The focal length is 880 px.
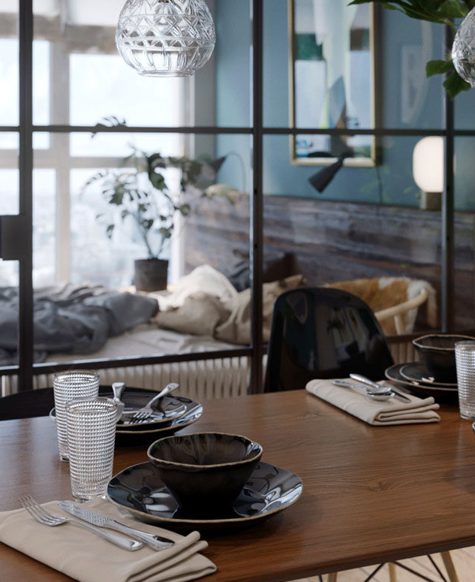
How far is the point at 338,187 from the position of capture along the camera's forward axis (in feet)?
11.3

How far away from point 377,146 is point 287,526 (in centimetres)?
237

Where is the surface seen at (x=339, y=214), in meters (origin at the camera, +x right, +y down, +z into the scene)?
(0.40, -0.30, 3.44)

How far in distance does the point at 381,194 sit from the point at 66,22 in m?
1.37

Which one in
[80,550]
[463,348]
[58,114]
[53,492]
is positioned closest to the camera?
[80,550]

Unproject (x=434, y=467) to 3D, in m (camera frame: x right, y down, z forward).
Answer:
(0.37, 0.33, 1.65)

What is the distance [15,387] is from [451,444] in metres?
1.77

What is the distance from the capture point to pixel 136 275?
3199mm

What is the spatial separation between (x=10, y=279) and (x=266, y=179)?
3.30 feet

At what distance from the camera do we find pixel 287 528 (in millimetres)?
1349

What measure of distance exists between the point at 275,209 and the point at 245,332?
483 millimetres

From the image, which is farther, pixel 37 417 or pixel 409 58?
pixel 409 58

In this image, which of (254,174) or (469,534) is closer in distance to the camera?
(469,534)

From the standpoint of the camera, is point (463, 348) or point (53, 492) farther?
point (463, 348)

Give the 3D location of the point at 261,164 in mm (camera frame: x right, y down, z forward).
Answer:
(90, -477, 3313)

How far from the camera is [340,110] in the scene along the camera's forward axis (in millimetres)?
3404

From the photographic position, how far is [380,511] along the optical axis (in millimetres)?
1423

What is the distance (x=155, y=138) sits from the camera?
3164 millimetres

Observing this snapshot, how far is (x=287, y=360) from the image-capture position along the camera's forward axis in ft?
8.73

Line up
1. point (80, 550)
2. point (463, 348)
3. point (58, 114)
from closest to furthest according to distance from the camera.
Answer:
point (80, 550)
point (463, 348)
point (58, 114)

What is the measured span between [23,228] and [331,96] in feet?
4.15

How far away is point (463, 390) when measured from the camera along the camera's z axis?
6.43 feet

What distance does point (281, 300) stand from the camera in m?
2.69
